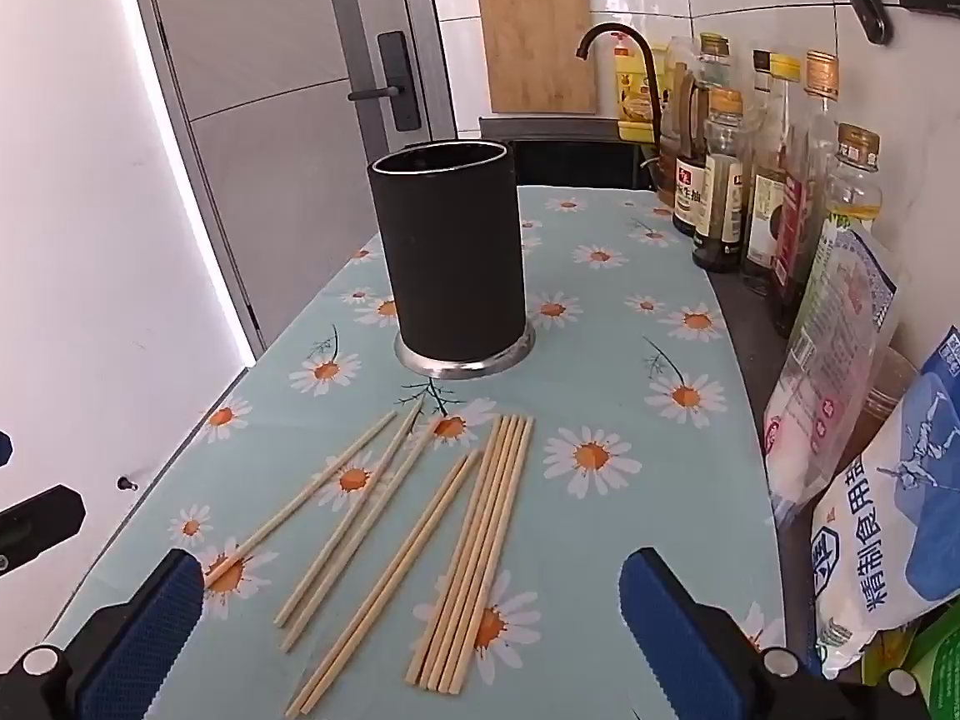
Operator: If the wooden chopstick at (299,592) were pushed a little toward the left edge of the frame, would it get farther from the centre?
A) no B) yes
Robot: B
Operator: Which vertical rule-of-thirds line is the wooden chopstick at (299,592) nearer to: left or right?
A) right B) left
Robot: B
